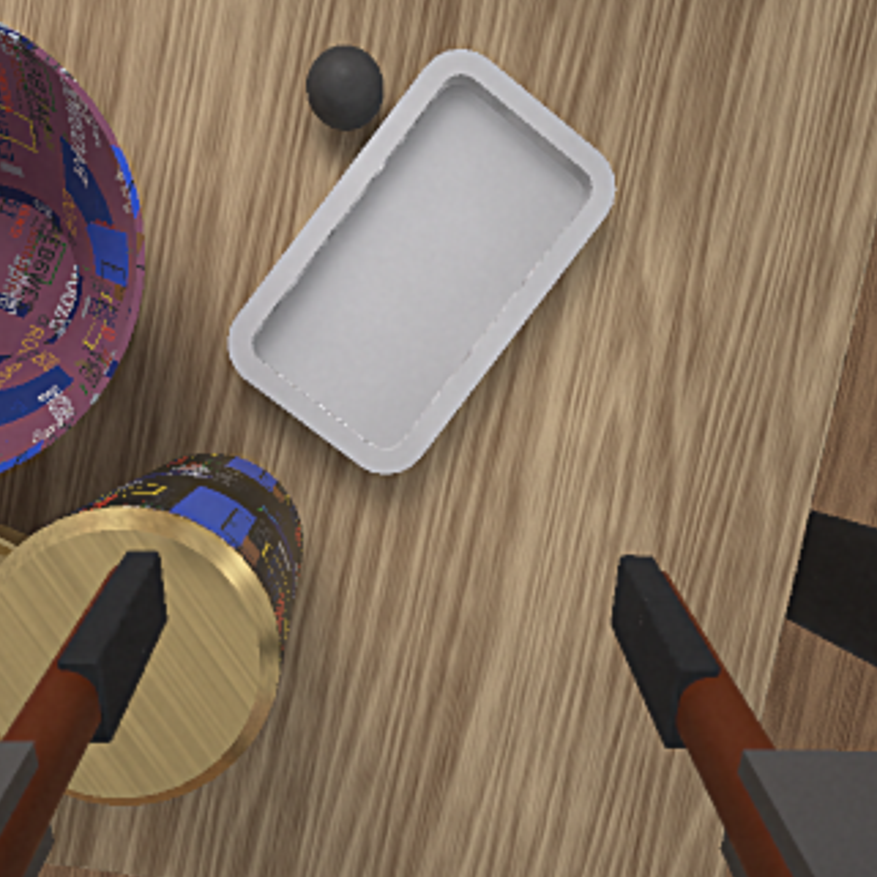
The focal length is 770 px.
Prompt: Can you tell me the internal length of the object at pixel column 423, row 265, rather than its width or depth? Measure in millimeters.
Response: 119 mm

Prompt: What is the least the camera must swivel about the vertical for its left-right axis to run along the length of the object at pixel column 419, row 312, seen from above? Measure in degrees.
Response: 52 deg

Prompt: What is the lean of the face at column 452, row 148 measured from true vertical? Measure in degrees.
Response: 90 deg

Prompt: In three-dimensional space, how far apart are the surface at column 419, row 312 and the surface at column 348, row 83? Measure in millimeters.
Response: 78 mm

